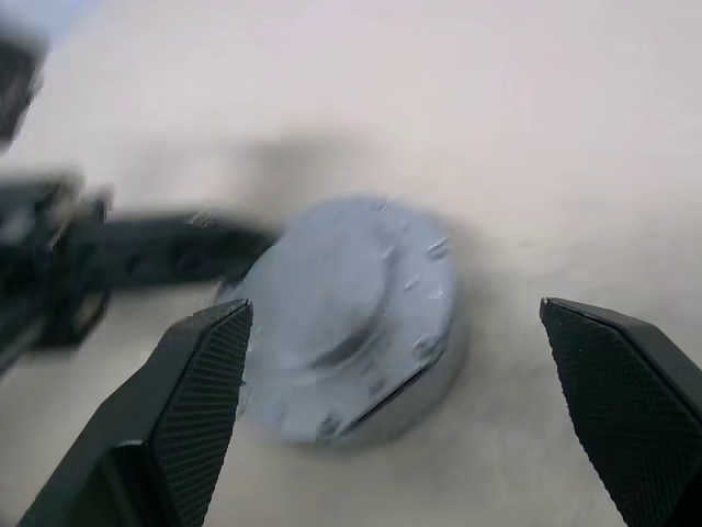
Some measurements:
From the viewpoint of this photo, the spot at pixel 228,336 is 85 mm away.
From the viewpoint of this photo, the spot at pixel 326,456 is 152 mm away.
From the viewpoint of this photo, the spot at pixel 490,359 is 150 mm away.
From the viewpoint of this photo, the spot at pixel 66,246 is 140 mm away.
